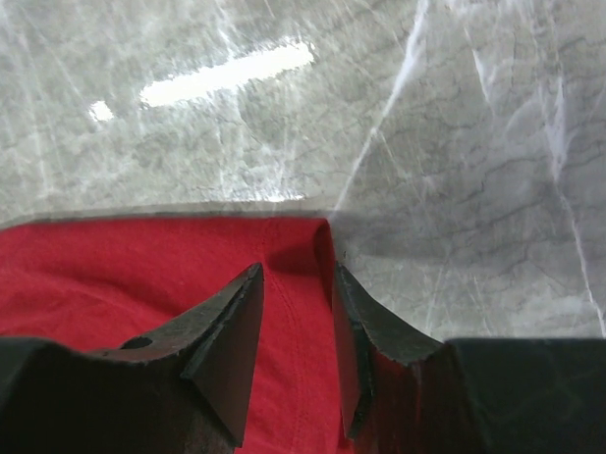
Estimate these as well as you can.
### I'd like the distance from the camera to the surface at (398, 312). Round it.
Looks like 0.17 metres.

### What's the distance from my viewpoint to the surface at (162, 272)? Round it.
Maybe 0.20 metres.

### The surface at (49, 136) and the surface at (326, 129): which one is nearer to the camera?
The nearer one is the surface at (326, 129).

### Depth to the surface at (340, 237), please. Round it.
Roughly 0.16 metres.

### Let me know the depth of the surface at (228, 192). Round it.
Depth: 0.17 metres.

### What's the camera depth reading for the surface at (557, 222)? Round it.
Somewhere near 0.13 metres.

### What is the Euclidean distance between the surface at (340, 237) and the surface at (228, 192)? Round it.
Around 0.05 metres.

